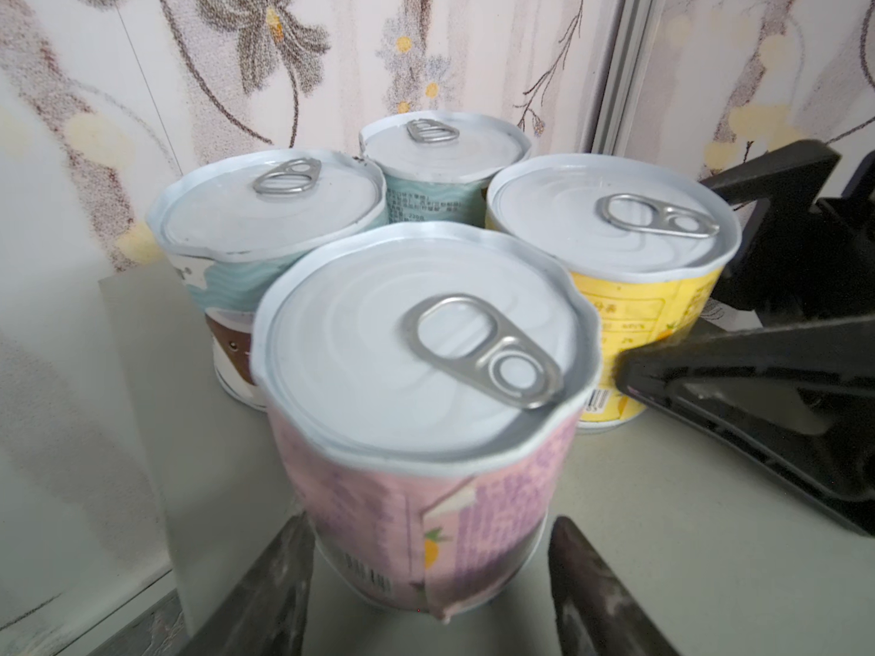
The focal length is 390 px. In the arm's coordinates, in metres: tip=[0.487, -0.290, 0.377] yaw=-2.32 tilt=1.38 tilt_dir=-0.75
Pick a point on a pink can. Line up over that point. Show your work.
Pink can: pixel (425, 360)
Where the gripper would land: (428, 533)
Gap right in the picture ≈ 0.000 m
Gap up in the picture ≈ 0.013 m
Picture right, in the arm's axes = (cos(yaw), sin(yaw)) = (cos(-2.32), sin(-2.32)) = (-0.681, -0.732)
Picture up, in the arm's axes = (-sin(yaw), cos(yaw)) = (0.732, -0.681)
Move = gap right × picture right + gap up × picture up = 0.000 × (-0.681, -0.732) + 0.013 × (0.732, -0.681) = (0.010, -0.009) m
Target = tip + move = (0.487, -0.290) + (0.010, -0.009) = (0.497, -0.299) m
Distance to move = √(0.010² + (-0.009)²) = 0.013 m
Already lined up (within 0.02 m)? 0.013 < 0.02, so yes
